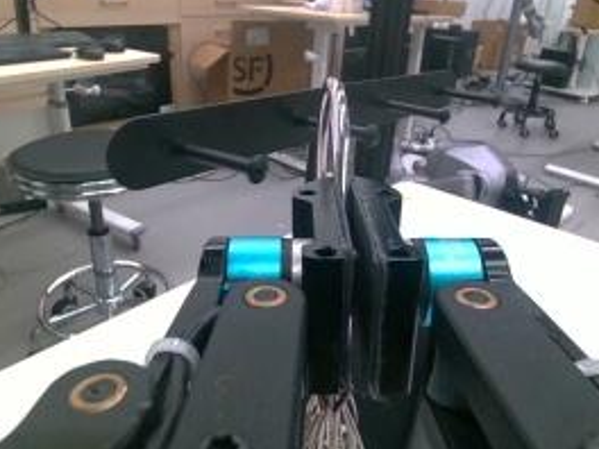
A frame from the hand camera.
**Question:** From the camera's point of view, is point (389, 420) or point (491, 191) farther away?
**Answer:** point (491, 191)

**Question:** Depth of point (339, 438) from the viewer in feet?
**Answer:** 0.4 feet

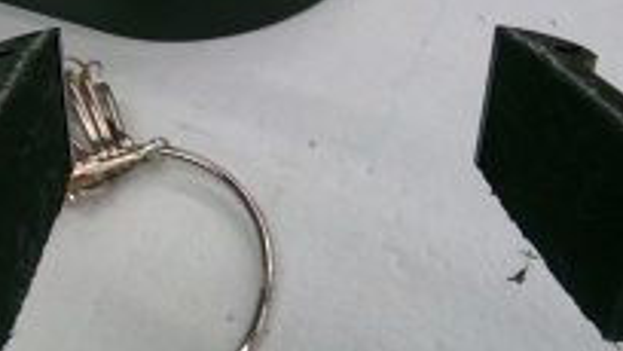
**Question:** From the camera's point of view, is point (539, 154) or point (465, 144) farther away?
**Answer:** point (465, 144)

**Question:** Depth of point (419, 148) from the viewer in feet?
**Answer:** 0.7 feet

